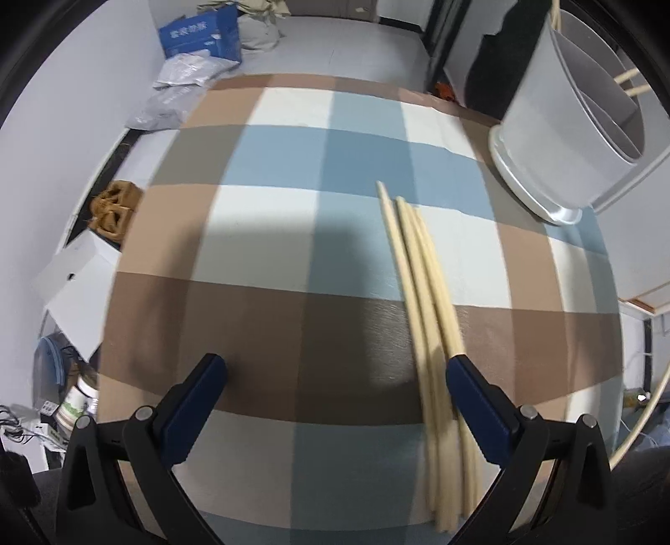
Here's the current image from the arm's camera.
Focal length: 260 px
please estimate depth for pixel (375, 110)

181 millimeters.

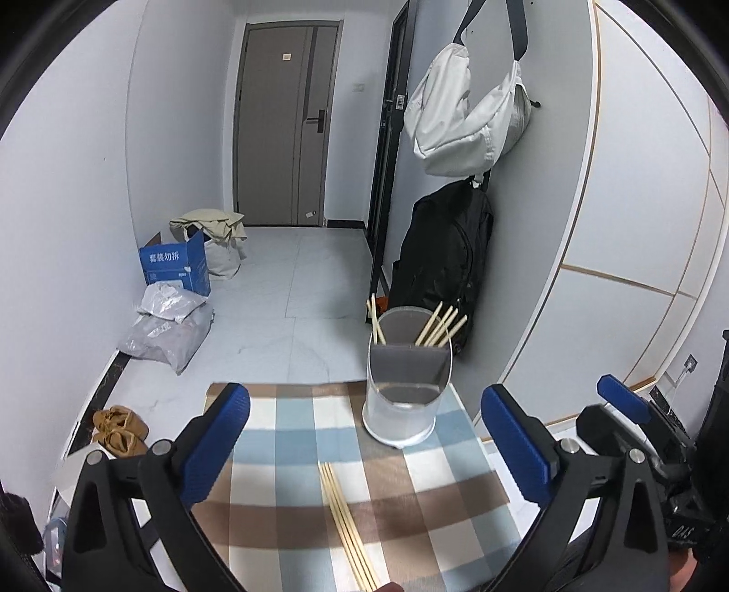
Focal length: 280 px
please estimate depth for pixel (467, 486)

316 millimeters.

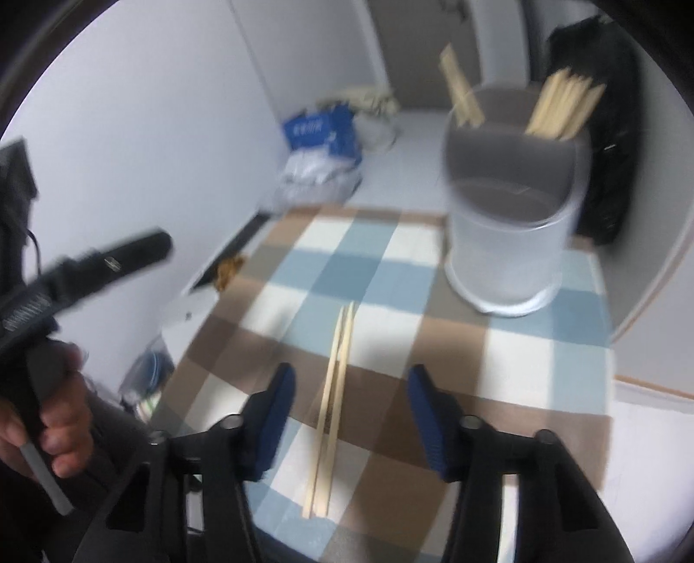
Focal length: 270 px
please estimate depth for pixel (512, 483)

113 millimeters.

